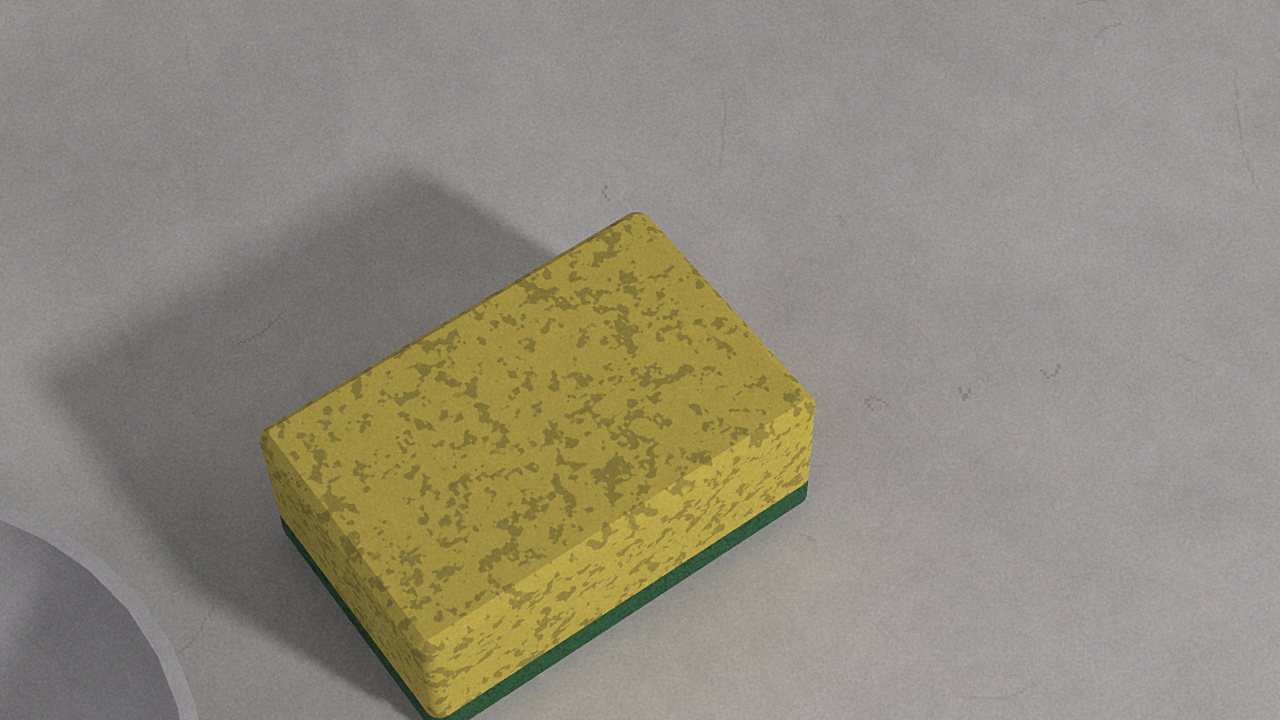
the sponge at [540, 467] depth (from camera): 443 millimeters
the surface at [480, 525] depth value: 437 millimeters
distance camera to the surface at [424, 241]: 515 millimeters
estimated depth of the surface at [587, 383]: 453 millimeters
